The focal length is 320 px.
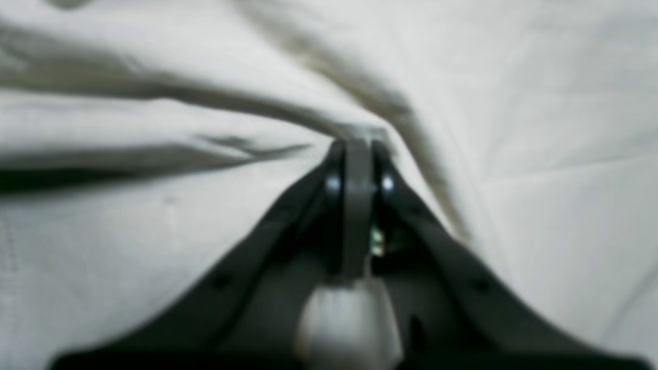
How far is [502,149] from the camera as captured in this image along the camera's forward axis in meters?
0.125

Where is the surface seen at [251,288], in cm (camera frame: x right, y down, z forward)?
(-1.5, 2.0, 6.4)

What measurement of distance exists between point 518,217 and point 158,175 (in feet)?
0.447

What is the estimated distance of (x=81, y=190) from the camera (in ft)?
0.391

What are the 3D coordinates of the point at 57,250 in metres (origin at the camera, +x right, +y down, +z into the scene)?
(-0.096, 0.023, 0.120)

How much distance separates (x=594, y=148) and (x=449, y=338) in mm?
112

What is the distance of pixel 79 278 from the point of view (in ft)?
0.394

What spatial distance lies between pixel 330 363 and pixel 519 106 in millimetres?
123

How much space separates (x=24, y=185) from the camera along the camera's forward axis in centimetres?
11.9

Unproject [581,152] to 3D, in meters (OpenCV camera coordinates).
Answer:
(0.102, -0.013, 0.123)

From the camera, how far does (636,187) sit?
0.122 m

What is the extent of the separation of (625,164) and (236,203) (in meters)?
0.155

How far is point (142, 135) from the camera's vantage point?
11.3cm

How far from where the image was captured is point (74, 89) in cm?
11.7

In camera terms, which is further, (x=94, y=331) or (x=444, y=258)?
(x=94, y=331)

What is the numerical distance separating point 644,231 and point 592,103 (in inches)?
2.22

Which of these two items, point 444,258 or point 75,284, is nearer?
point 444,258

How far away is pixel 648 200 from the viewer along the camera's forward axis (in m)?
0.122

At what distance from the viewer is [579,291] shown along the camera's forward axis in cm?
12.0

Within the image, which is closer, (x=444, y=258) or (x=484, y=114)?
(x=444, y=258)

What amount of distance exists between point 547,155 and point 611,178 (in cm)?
2.8
